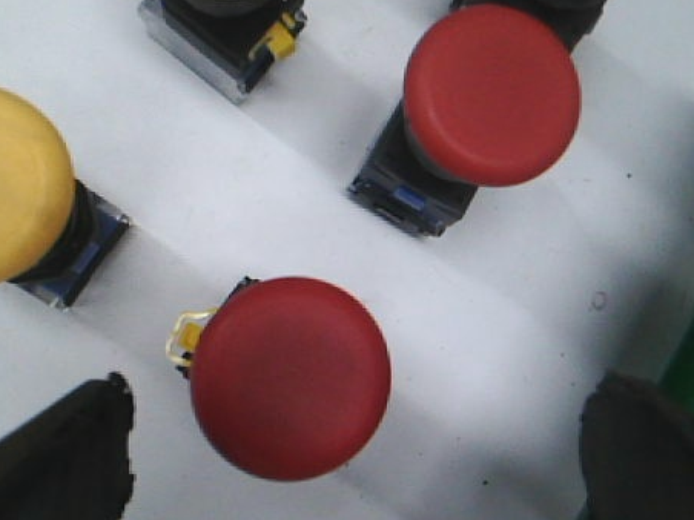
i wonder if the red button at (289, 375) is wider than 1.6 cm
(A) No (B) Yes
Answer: B
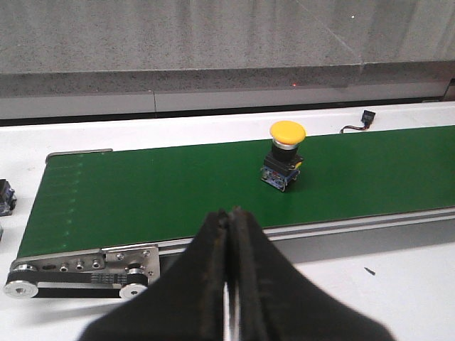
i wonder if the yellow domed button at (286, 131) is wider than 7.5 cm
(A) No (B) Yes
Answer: A
